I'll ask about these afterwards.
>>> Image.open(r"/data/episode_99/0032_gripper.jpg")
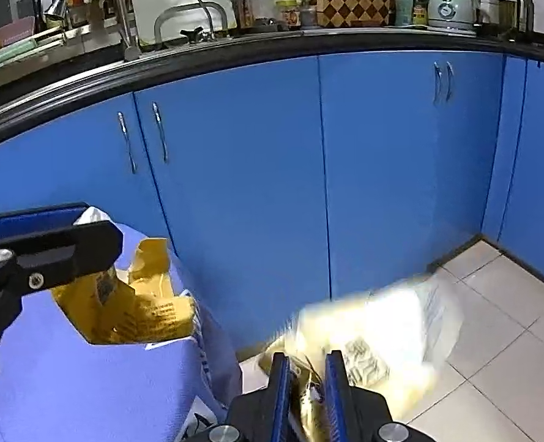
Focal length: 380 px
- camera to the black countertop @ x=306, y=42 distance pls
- ~689 mm
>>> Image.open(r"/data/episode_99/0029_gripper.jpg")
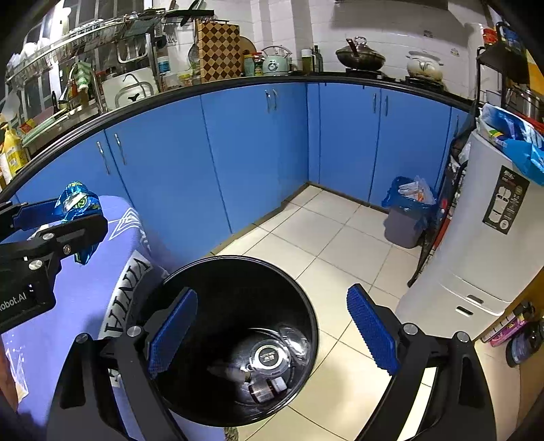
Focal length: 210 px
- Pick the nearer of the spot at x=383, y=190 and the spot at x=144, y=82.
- The spot at x=144, y=82
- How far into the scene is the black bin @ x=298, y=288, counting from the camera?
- ~234 mm
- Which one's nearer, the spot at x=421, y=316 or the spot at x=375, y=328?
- The spot at x=375, y=328
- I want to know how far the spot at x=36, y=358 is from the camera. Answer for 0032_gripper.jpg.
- ~282 mm
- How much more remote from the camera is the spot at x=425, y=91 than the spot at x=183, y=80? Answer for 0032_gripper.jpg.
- ~233 mm
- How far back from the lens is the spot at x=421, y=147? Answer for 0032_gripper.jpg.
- ~933 mm
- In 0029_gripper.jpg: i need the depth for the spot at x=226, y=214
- ~973 mm
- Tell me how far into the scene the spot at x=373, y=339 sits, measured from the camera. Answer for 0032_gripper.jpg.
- ~125 mm
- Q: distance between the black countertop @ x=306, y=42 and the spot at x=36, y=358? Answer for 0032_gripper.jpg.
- ~687 mm
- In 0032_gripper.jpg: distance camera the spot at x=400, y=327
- ~129 mm
